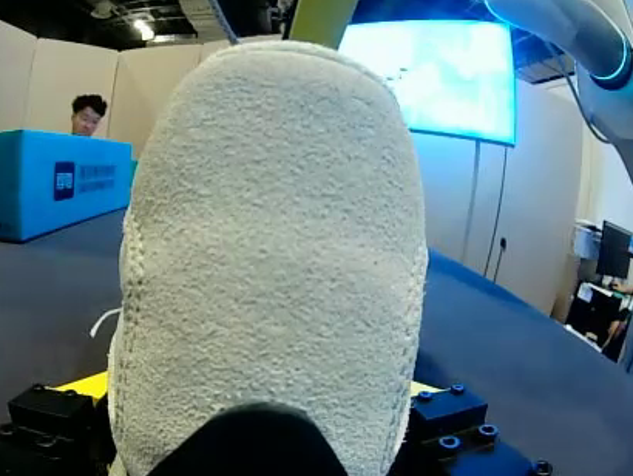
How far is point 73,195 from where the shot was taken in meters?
0.389

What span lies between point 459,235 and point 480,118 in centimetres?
85.8

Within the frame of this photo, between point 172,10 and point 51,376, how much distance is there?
5.193 metres

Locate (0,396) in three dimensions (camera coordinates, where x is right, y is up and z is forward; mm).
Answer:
(-136, -72, 80)

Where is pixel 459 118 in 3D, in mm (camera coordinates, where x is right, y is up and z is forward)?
(743, 591, 1461)

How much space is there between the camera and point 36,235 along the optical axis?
302mm

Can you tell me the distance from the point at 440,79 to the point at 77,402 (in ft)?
5.934

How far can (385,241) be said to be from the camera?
2.36 inches

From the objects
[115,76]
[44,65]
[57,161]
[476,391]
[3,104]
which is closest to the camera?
[476,391]

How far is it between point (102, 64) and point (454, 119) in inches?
106.15

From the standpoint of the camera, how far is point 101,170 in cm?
47.2

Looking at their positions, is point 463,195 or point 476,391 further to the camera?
point 463,195

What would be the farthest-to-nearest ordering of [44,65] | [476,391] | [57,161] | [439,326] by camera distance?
[44,65]
[57,161]
[439,326]
[476,391]

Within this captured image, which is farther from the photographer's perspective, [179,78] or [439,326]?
[179,78]

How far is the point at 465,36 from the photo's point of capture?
134.8 centimetres

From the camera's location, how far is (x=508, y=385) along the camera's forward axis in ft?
0.582

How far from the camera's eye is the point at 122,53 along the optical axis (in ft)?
7.166

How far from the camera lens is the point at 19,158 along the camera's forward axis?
0.827 ft

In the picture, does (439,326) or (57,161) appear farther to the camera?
(57,161)

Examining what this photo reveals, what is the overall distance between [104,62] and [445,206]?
9.600ft

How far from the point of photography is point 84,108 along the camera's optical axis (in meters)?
1.386

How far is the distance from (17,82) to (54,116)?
445 millimetres

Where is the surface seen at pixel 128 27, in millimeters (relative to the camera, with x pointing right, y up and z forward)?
(-2616, 3268, 3563)
